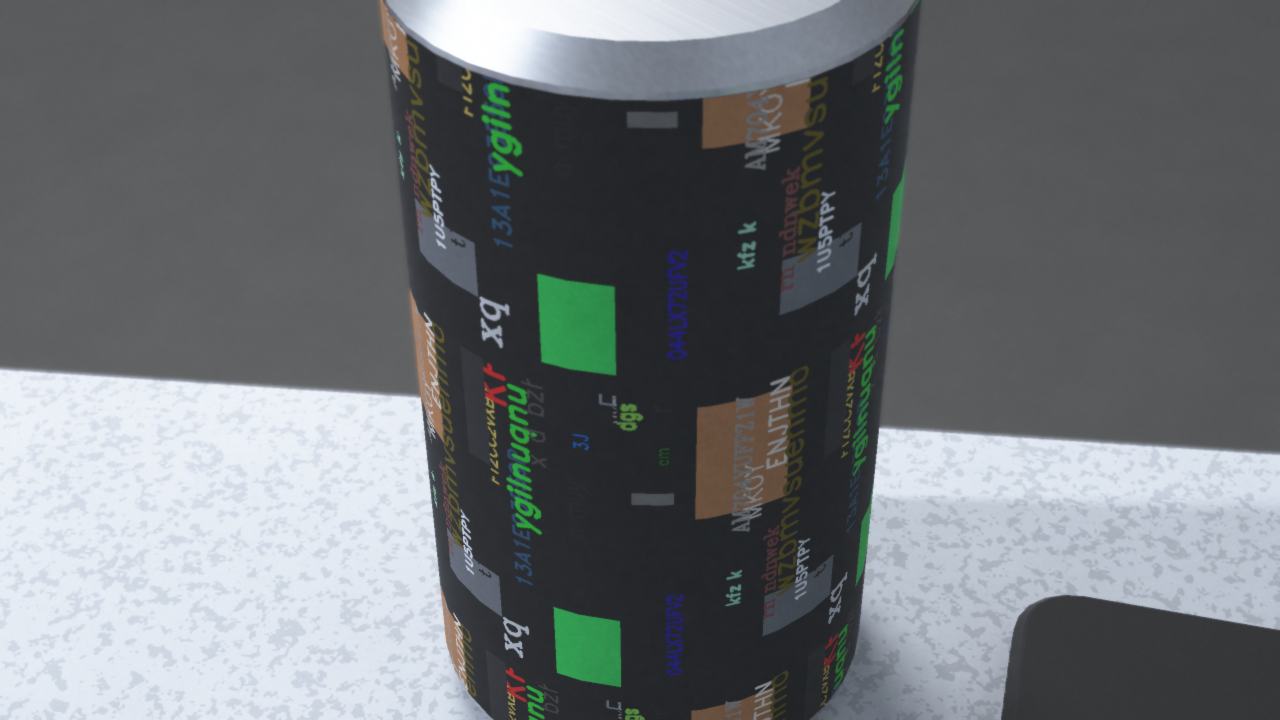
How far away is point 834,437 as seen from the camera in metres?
0.24

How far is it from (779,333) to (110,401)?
0.551ft

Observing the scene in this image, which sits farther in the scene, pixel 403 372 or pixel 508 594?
pixel 403 372

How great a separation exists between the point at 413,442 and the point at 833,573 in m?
0.10

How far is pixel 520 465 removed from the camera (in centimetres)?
23.4

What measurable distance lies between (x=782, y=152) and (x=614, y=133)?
20 millimetres

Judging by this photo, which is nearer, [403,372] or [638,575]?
[638,575]

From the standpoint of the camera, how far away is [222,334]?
1.37m

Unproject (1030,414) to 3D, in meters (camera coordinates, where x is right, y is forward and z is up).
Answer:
(0.277, 1.289, -0.039)

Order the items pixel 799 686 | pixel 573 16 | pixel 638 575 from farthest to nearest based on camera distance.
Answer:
pixel 799 686
pixel 638 575
pixel 573 16

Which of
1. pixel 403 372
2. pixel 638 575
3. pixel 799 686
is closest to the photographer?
pixel 638 575

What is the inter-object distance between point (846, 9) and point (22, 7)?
1732 millimetres

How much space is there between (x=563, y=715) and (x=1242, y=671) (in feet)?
0.34

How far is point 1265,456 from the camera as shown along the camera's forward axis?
326mm

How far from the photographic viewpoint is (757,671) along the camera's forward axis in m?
0.26

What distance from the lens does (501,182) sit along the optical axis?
0.681ft

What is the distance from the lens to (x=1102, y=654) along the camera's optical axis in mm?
278

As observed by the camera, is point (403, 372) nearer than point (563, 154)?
No

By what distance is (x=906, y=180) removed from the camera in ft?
5.02

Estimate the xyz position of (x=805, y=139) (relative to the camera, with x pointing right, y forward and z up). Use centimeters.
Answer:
(1.9, 20.4, 2.5)

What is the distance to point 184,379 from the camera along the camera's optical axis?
132.5 centimetres

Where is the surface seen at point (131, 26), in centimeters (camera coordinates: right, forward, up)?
(-49.1, 175.4, 32.2)

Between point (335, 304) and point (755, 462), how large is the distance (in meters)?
1.19
